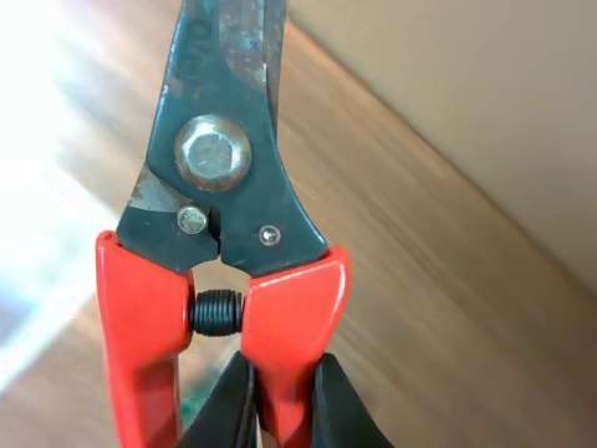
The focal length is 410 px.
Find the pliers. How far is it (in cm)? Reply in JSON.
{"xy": [213, 205], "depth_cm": 7.6}
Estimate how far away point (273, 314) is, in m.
0.08
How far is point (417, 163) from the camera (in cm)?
46.9
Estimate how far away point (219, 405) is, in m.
0.07
